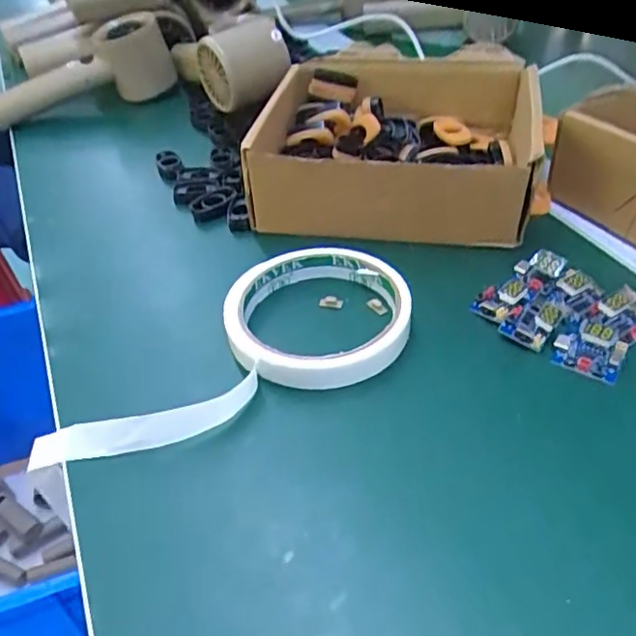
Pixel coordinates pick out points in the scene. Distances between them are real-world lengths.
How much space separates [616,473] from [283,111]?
28.9 centimetres

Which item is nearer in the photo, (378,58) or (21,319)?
(378,58)

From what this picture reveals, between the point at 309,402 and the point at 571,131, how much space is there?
21.8cm

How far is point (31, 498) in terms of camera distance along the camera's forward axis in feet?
3.125

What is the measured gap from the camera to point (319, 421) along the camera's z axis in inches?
11.05

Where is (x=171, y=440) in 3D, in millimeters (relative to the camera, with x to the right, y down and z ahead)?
(-63, 52, 266)

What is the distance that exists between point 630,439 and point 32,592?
1.886 feet

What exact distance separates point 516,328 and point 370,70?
9.15 inches

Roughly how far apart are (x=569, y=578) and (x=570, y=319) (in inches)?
5.11

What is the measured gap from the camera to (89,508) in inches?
9.87

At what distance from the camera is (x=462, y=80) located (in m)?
0.435

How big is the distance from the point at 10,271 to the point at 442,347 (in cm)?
81.0

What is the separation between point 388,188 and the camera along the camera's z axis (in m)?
0.337

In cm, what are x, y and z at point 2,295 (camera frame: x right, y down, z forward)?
(-48.8, -3.5, 95.9)

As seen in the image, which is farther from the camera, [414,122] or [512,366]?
[414,122]

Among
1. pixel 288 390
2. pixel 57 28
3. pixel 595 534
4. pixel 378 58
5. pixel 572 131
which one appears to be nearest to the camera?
pixel 595 534

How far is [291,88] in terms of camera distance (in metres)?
0.420

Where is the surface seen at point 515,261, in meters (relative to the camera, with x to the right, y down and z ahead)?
(0.108, -0.031, 0.340)

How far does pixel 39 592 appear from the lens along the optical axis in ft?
1.982

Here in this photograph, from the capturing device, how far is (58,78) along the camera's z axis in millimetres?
529

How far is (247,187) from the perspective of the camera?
36.8 cm

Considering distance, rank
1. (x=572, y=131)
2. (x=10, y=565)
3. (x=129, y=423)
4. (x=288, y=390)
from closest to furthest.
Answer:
1. (x=129, y=423)
2. (x=288, y=390)
3. (x=572, y=131)
4. (x=10, y=565)

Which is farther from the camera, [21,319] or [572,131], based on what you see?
[21,319]
